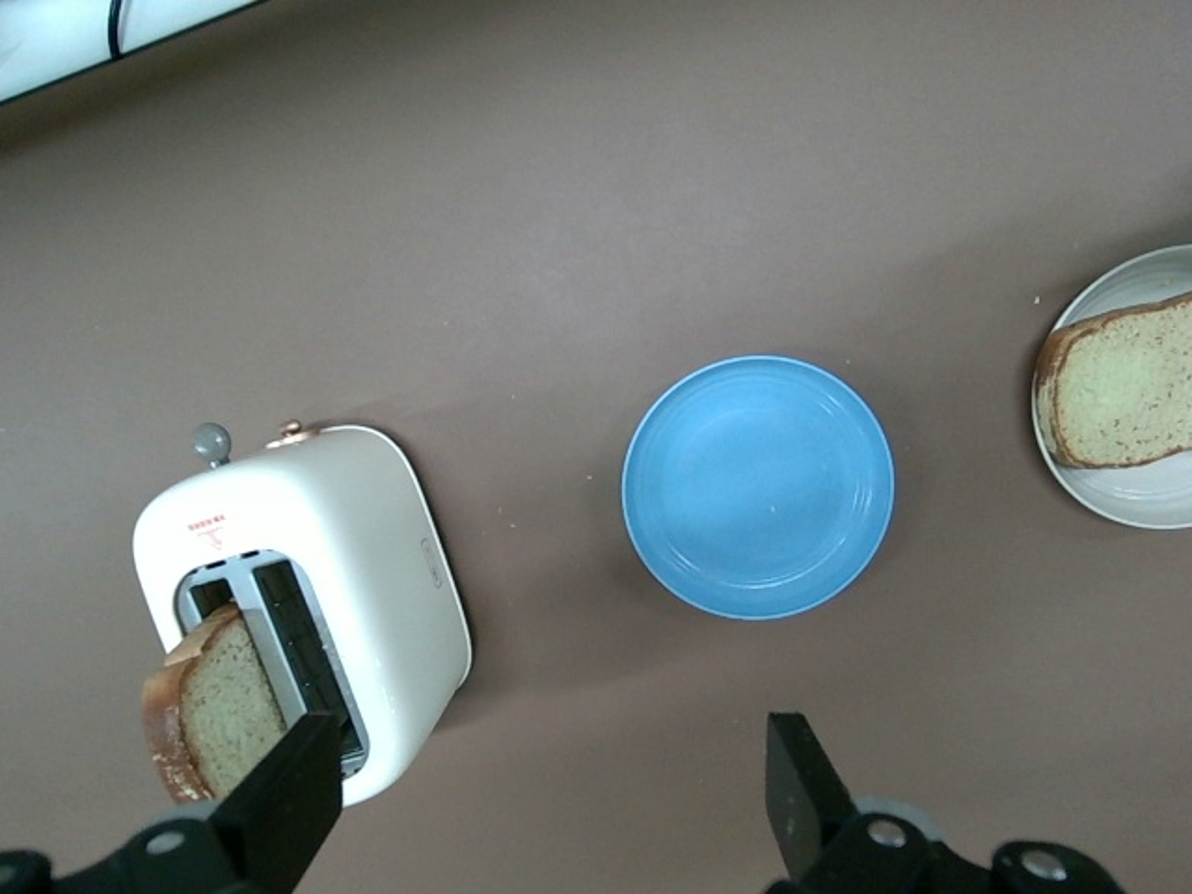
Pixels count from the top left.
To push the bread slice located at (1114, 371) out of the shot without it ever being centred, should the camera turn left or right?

Left.

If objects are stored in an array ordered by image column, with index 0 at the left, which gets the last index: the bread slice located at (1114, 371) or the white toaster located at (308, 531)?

The bread slice.

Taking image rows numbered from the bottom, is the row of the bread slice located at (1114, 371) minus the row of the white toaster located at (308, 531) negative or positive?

Positive.

